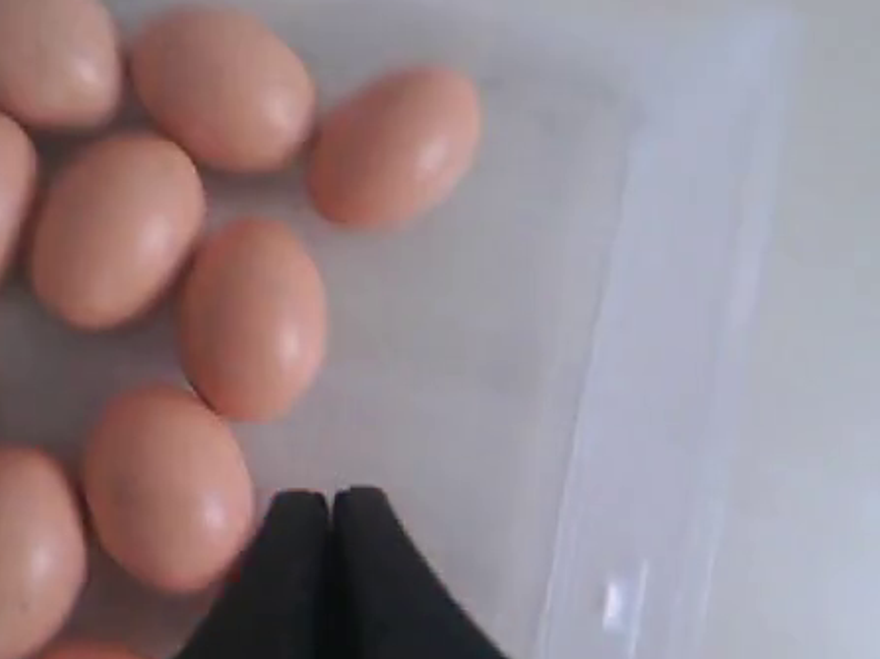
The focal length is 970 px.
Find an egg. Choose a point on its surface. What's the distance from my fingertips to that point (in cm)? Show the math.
Where the fingertips would meet: pixel (327, 563), depth ≈ 12.0 cm
Egg: pixel (166, 488), depth ≈ 23.7 cm
Ahead = object depth - fingertip depth = 23.7 - 12.0 = 11.7 cm
Right of the fingertips ≈ -3.8 cm
Down from the fingertips ≈ 1.5 cm
Distance = √(ahead² + right² + down²) = √(11.7² + (-3.8)² + 1.5²) = 12.4 cm
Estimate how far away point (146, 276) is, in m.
0.253
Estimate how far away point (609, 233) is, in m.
0.322
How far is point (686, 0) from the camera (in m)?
0.338
